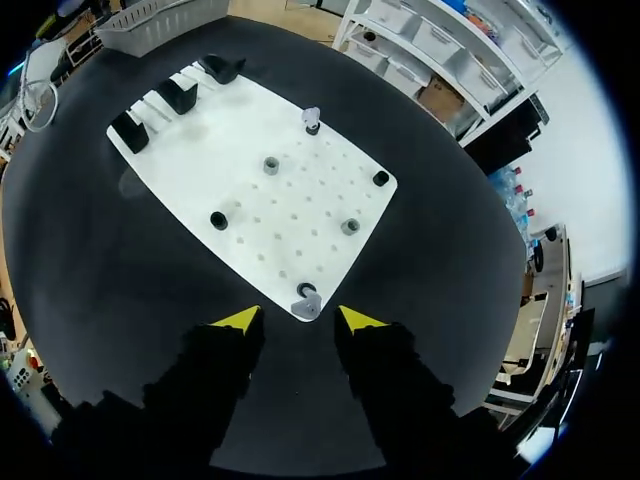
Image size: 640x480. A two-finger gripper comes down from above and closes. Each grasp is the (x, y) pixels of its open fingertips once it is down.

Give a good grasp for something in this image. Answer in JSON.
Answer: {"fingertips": [[153, 123], [199, 83]]}

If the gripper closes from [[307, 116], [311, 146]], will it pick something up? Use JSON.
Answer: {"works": true}

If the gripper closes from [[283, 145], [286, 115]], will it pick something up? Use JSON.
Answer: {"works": false, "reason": "slips"}

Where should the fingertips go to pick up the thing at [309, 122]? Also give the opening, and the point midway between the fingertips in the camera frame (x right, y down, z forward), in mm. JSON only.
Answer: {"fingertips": [[291, 123], [325, 134]], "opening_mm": 33, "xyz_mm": [1, -96, 178]}

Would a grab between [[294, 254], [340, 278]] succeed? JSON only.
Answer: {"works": false, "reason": "misses"}

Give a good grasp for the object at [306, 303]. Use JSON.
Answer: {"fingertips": [[277, 290], [325, 312]]}

